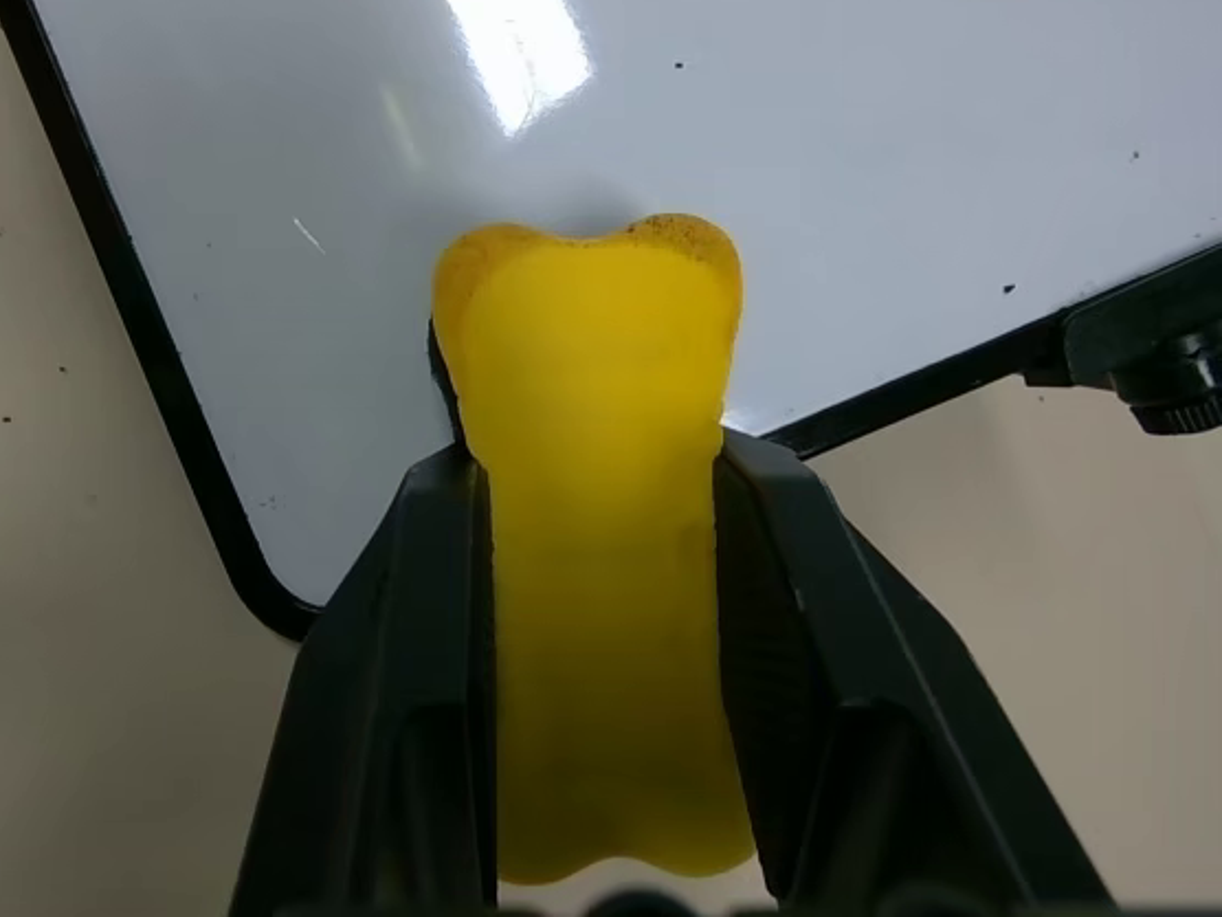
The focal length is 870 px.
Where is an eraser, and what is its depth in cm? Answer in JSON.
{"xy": [590, 502], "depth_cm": 8.5}
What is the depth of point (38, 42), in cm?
10.0
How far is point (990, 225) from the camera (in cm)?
11.0
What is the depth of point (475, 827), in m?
0.066
